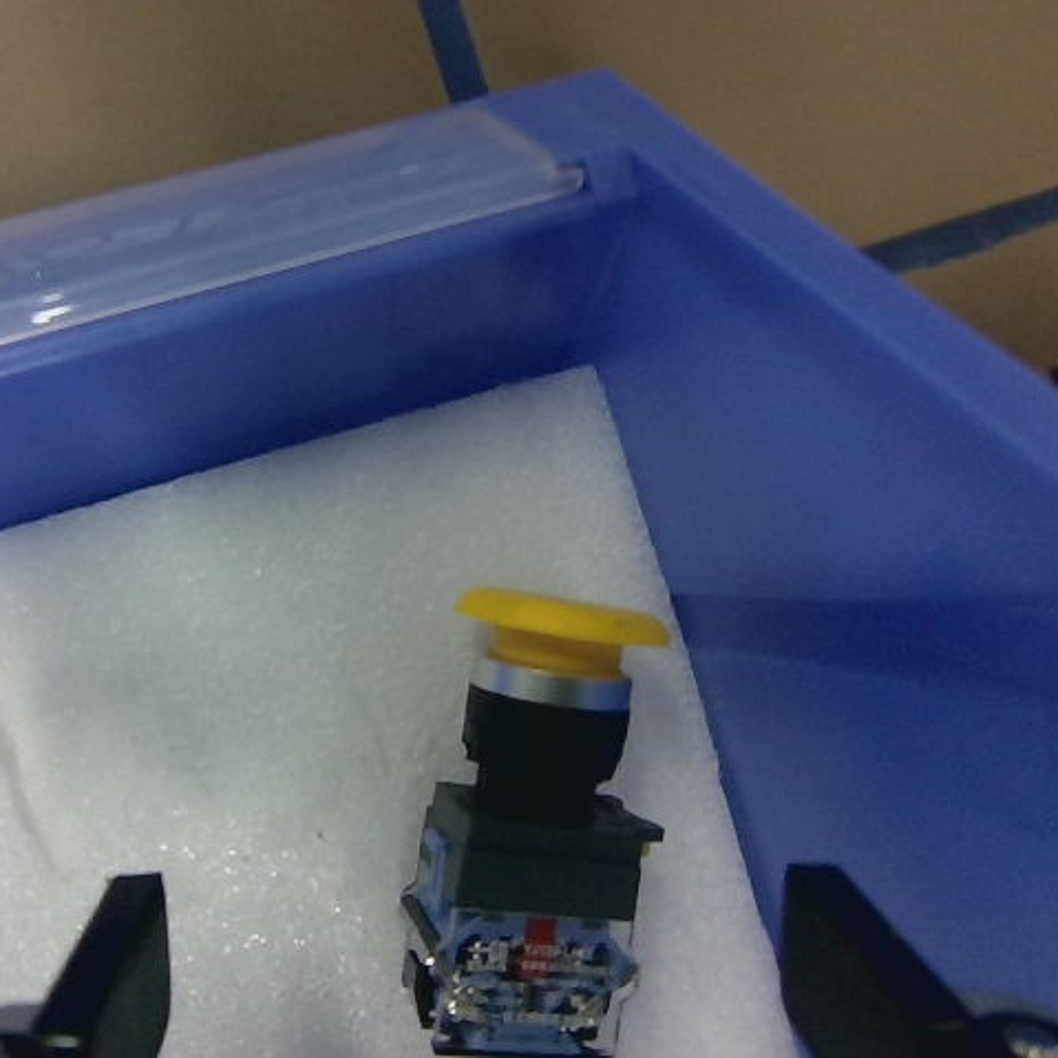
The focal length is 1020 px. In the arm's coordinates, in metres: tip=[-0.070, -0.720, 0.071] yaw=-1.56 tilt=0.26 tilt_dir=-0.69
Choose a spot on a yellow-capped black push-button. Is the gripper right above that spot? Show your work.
Yellow-capped black push-button: pixel (542, 847)
Spot straight below the gripper: (453, 882)
Offset right in the image ≈ 0.015 m
Offset up in the image ≈ 0.005 m
Image right, in the arm's axes = (cos(yaw), sin(yaw)) = (cos(-1.56), sin(-1.56)) = (0.011, -1.000)
Image up, in the arm's axes = (-sin(yaw), cos(yaw)) = (1.000, 0.011)
Move = offset right × image right + offset up × image up = 0.015 × (0.011, -1.000) + 0.005 × (1.000, 0.011) = (0.005, -0.015) m
Goal = tip + move = (-0.070, -0.720) + (0.005, -0.015) = (-0.065, -0.735) m
Distance to move = √(0.005² + (-0.015)²) = 0.016 m
Lined up (within 0.02 m)? 0.016 < 0.02, so yes
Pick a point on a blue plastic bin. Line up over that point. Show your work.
Blue plastic bin: pixel (780, 330)
Spot straight below the gripper: (453, 882)
Offset right in the image ≈ 0.042 m
Offset up in the image ≈ 0.084 m
Image right, in the arm's axes = (cos(yaw), sin(yaw)) = (cos(-1.56), sin(-1.56)) = (0.011, -1.000)
Image up, in the arm's axes = (-sin(yaw), cos(yaw)) = (1.000, 0.011)
Move = offset right × image right + offset up × image up = 0.042 × (0.011, -1.000) + 0.084 × (1.000, 0.011) = (0.084, -0.041) m
Goal = tip + move = (-0.070, -0.720) + (0.084, -0.041) = (0.014, -0.761) m
Distance to move = √(0.084² + (-0.041)²) = 0.093 m
Lined up already (within 0.02 m)? 0.093 ≥ 0.02, so no
